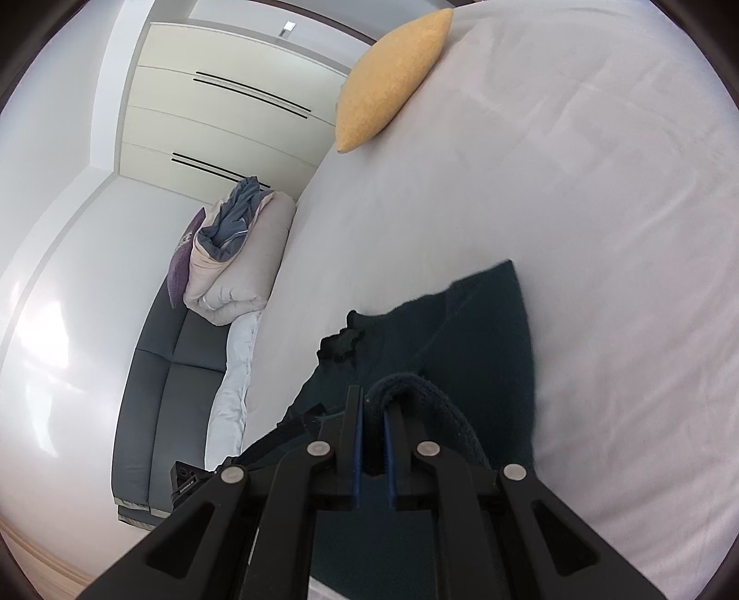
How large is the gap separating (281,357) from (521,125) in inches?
26.10

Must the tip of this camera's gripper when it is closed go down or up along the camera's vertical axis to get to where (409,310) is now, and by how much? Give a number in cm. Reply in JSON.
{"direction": "up", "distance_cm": 4.4}

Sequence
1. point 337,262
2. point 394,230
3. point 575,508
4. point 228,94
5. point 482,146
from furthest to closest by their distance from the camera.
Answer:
point 228,94
point 337,262
point 394,230
point 482,146
point 575,508

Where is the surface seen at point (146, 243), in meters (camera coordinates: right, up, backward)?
(-1.700, 0.572, -1.602)

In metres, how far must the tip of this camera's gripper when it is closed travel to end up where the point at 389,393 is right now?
0.026

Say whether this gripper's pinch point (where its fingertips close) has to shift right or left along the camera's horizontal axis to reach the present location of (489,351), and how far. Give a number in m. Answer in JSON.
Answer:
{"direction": "right", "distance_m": 0.071}

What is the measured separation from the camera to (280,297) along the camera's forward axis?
90.7 cm

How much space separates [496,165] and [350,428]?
252mm

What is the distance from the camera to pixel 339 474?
0.230ft

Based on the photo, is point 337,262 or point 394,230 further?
point 337,262

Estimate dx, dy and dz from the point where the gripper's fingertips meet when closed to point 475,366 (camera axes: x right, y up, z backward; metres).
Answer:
(0.064, 0.007, -0.037)

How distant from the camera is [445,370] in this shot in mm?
188

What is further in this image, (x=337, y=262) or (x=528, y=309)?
(x=337, y=262)

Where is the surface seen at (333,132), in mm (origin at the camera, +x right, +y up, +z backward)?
(-258, 1312, -1667)

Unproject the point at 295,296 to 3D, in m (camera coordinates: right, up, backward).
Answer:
(-0.195, 0.059, -0.725)

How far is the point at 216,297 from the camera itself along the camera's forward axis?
1196mm

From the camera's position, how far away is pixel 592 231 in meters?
0.126

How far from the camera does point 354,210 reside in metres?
0.528

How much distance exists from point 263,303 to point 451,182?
1069 mm

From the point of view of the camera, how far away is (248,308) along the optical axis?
4.088 ft

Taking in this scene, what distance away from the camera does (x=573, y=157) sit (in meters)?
0.141

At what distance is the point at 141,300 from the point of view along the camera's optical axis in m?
1.444

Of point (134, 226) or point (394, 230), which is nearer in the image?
point (394, 230)

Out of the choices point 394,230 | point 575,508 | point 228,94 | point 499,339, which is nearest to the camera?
point 575,508

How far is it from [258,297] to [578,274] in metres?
1.193

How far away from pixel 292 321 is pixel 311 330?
172 millimetres

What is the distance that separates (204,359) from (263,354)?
775 millimetres
